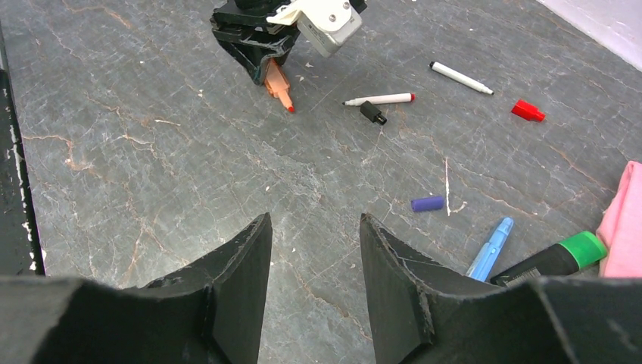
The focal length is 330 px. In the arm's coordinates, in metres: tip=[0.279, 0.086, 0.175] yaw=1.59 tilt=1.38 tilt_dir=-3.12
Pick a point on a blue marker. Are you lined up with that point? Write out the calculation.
Blue marker: at (490, 248)
Where the gripper would land if lowered straight down: (317, 288)
Gap right in the picture ≈ 0.153 m
Gap up in the picture ≈ 0.029 m
Picture right, in the arm's axes = (cos(yaw), sin(yaw)) = (cos(1.59), sin(1.59)) = (-0.019, 1.000)
Picture up, in the arm's axes = (-sin(yaw), cos(yaw)) = (-1.000, -0.019)
Move = gap right × picture right + gap up × picture up = 0.153 × (-0.019, 1.000) + 0.029 × (-1.000, -0.019) = (-0.032, 0.152) m
Goal = tip + move = (0.279, 0.086) + (-0.032, 0.152) = (0.247, 0.238) m
Length of the move = √((-0.032)² + 0.152²) = 0.155 m
Lined up (within 0.02 m)? 0.155 ≥ 0.02, so no
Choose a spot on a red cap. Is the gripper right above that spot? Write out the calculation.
Red cap: at (528, 111)
Where the gripper would land if lowered straight down: (317, 288)
Gap right in the picture ≈ 0.240 m
Gap up in the picture ≈ 0.191 m
Picture right, in the arm's axes = (cos(yaw), sin(yaw)) = (cos(1.59), sin(1.59)) = (-0.019, 1.000)
Picture up, in the arm's axes = (-sin(yaw), cos(yaw)) = (-1.000, -0.019)
Move = gap right × picture right + gap up × picture up = 0.240 × (-0.019, 1.000) + 0.191 × (-1.000, -0.019) = (-0.196, 0.236) m
Goal = tip + move = (0.279, 0.086) + (-0.196, 0.236) = (0.083, 0.322) m
Length of the move = √((-0.196)² + 0.236²) = 0.307 m
Lined up (within 0.02 m)? 0.307 ≥ 0.02, so no
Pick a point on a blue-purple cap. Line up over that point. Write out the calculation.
Blue-purple cap: at (427, 203)
Where the gripper would land if lowered straight down: (317, 288)
Gap right in the picture ≈ 0.109 m
Gap up in the picture ≈ 0.079 m
Picture right, in the arm's axes = (cos(yaw), sin(yaw)) = (cos(1.59), sin(1.59)) = (-0.019, 1.000)
Picture up, in the arm's axes = (-sin(yaw), cos(yaw)) = (-1.000, -0.019)
Move = gap right × picture right + gap up × picture up = 0.109 × (-0.019, 1.000) + 0.079 × (-1.000, -0.019) = (-0.081, 0.107) m
Goal = tip + move = (0.279, 0.086) + (-0.081, 0.107) = (0.198, 0.193) m
Length of the move = √((-0.081)² + 0.107²) = 0.134 m
Lined up before moving (within 0.02 m)? 0.134 ≥ 0.02, so no
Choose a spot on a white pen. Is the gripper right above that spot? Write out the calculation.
White pen: at (378, 99)
Where the gripper would land if lowered straight down: (317, 288)
Gap right in the picture ≈ 0.072 m
Gap up in the picture ≈ 0.214 m
Picture right, in the arm's axes = (cos(yaw), sin(yaw)) = (cos(1.59), sin(1.59)) = (-0.019, 1.000)
Picture up, in the arm's axes = (-sin(yaw), cos(yaw)) = (-1.000, -0.019)
Move = gap right × picture right + gap up × picture up = 0.072 × (-0.019, 1.000) + 0.214 × (-1.000, -0.019) = (-0.215, 0.068) m
Goal = tip + move = (0.279, 0.086) + (-0.215, 0.068) = (0.064, 0.154) m
Length of the move = √((-0.215)² + 0.068²) = 0.225 m
Lined up (within 0.02 m)? 0.225 ≥ 0.02, so no
